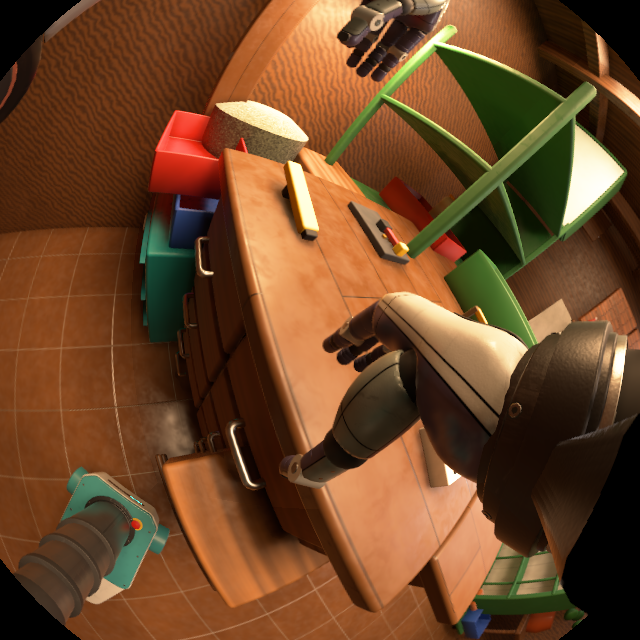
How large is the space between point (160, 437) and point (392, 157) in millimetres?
2202

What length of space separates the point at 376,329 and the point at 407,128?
1815 mm

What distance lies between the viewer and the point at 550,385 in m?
0.030

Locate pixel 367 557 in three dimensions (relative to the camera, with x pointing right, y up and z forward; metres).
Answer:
(0.054, -0.270, 0.174)

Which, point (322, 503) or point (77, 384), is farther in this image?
point (77, 384)

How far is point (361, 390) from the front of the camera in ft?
0.276

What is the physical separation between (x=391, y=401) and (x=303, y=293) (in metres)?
0.271

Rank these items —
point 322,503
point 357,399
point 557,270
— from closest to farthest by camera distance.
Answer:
point 357,399 < point 322,503 < point 557,270

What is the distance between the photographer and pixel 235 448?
0.300 metres

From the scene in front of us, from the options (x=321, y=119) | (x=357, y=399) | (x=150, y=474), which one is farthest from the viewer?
(x=321, y=119)

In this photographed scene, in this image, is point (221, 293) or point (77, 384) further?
point (77, 384)

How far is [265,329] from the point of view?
0.271 metres

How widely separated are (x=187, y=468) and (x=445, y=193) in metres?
2.682

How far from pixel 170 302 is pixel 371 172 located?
159.1 cm

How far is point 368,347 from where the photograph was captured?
0.617 ft

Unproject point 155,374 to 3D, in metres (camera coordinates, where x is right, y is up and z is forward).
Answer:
(-0.771, -0.255, 0.925)

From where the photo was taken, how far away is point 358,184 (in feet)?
3.570

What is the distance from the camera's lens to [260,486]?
11.28 inches

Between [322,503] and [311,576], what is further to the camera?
[311,576]

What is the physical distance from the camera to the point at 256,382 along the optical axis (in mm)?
343

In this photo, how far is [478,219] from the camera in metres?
1.584

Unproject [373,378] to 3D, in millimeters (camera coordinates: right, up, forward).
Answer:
(19, -21, 82)

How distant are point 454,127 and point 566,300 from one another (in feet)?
8.931
